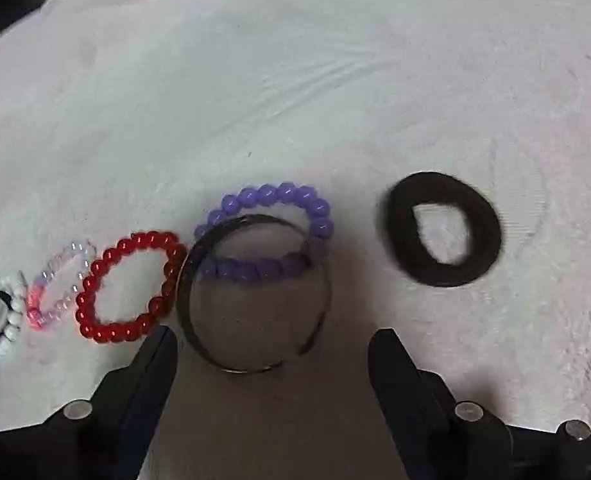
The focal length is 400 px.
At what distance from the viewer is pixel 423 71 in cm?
19.7

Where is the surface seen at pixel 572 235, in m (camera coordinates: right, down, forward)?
(0.113, -0.001, 0.131)

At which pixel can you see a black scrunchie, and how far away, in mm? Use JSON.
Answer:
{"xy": [445, 228], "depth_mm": 148}

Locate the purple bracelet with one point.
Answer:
(269, 200)

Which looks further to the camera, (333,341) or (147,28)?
(147,28)

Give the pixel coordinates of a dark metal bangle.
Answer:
(253, 294)

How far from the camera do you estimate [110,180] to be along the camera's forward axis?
228 millimetres

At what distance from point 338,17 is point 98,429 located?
286 mm

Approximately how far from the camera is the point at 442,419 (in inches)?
2.95

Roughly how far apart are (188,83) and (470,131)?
0.197 metres

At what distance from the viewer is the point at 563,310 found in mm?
119

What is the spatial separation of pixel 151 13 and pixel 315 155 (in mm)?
376

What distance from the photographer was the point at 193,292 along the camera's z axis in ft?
0.539

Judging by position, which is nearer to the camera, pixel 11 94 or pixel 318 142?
pixel 318 142

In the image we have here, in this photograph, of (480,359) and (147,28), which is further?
(147,28)

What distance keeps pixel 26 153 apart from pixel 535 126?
41.1 cm

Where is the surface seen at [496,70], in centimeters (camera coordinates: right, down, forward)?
(11.4, -9.3, 18.5)

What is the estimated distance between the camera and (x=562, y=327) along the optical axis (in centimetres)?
11.6

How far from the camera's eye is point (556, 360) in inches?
4.37

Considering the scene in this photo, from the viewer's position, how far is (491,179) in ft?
0.503
